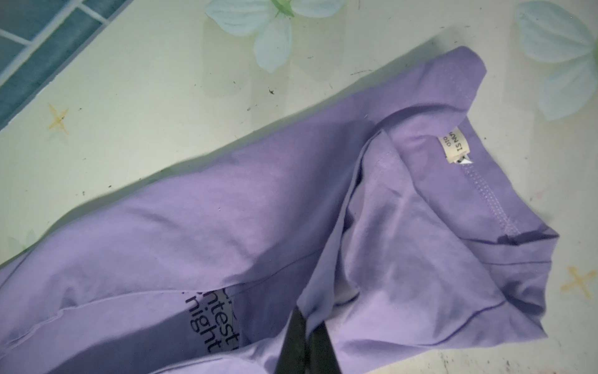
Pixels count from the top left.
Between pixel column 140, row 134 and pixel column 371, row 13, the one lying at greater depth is pixel column 140, row 134.
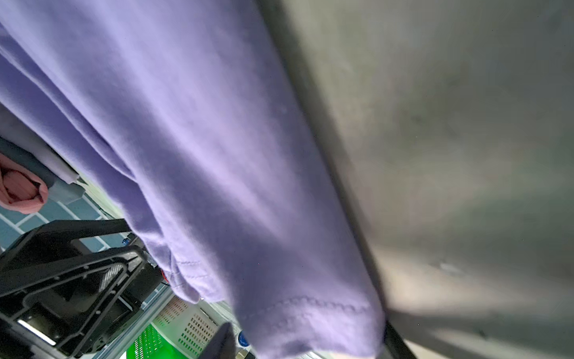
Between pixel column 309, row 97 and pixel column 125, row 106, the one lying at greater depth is pixel column 125, row 106.
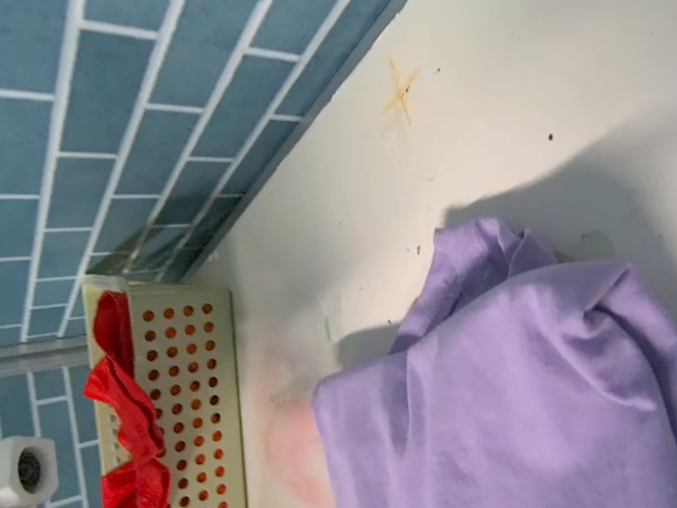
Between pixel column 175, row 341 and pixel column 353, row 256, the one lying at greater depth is pixel column 175, row 341.
